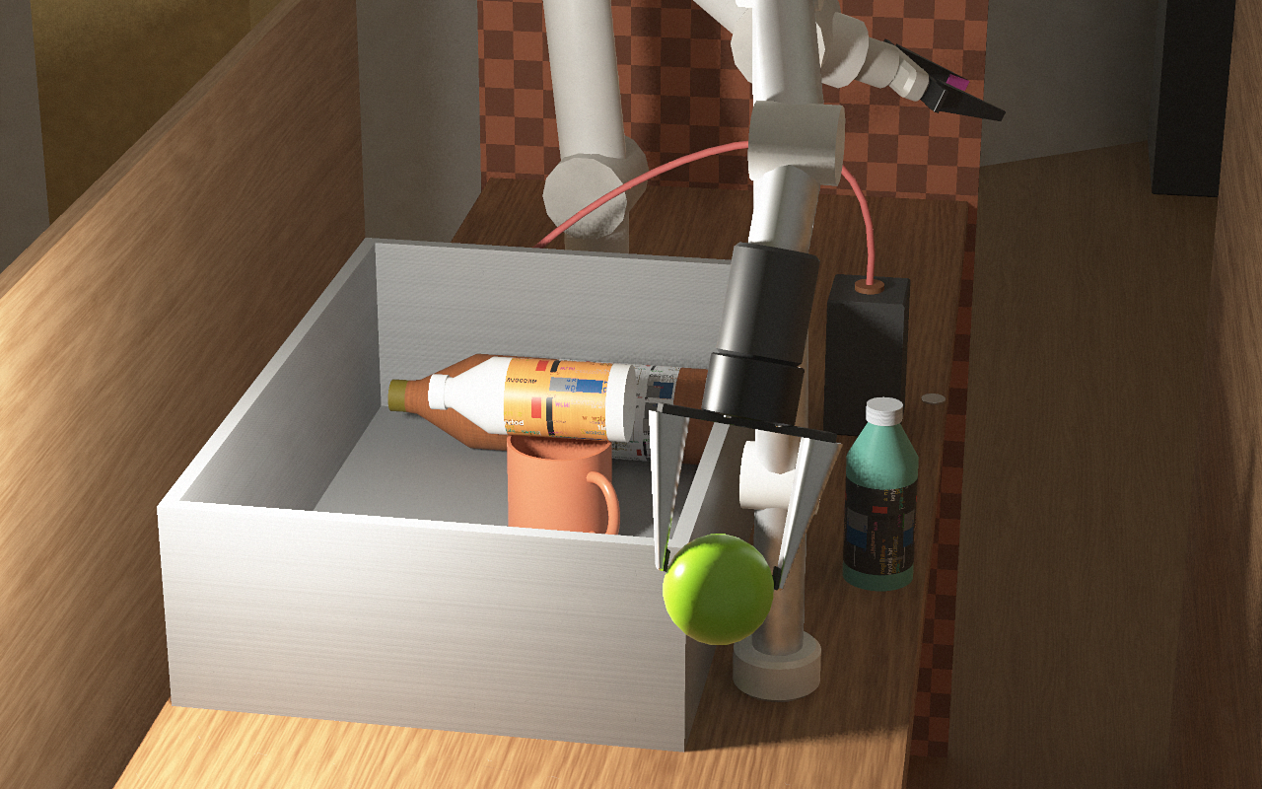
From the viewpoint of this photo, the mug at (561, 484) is 2.3 m away.
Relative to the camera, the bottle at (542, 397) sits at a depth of 2.3 m.
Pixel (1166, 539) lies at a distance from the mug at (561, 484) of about 2.0 m.
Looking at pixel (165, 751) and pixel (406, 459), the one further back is pixel (406, 459).
